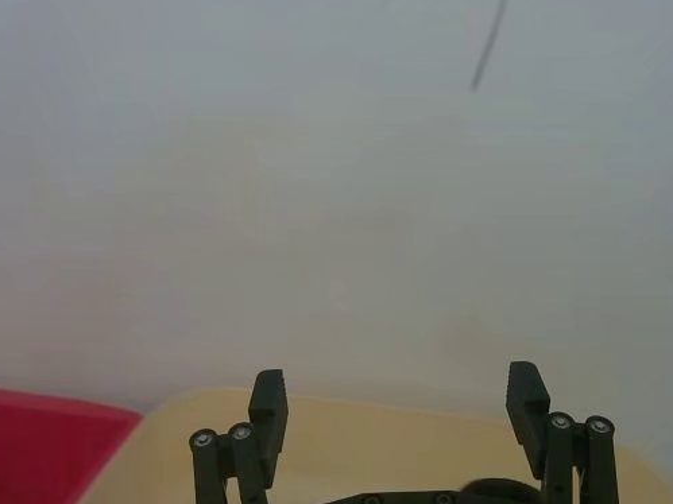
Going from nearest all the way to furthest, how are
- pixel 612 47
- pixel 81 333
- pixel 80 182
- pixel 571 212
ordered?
pixel 612 47 → pixel 571 212 → pixel 80 182 → pixel 81 333

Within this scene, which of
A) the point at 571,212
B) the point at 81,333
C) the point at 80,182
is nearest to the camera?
the point at 571,212

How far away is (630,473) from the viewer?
35.0cm

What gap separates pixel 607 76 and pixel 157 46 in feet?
0.967

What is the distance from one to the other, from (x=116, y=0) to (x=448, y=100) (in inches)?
8.91

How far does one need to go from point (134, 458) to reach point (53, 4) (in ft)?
0.983

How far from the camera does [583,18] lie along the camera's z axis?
31.6 cm

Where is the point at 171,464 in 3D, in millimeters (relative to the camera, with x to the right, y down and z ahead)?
(-115, 149, 374)

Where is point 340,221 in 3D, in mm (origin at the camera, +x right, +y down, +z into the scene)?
(4, -22, 397)

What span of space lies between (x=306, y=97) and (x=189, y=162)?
0.099m

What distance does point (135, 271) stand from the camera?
17.08 inches

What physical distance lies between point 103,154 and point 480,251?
0.287 metres

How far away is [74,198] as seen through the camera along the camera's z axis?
1.373ft

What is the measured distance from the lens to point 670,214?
0.345m

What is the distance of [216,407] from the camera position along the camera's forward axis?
38.5 cm

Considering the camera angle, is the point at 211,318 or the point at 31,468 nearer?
the point at 31,468

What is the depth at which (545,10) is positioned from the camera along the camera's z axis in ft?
1.050

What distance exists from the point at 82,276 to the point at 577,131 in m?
0.390

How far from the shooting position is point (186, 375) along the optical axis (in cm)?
46.1

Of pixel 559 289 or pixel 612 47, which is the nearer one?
pixel 612 47

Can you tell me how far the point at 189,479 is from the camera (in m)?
0.387

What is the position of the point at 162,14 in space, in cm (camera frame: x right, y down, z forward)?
(-11.3, -15.5, 35.7)

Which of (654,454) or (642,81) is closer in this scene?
(642,81)
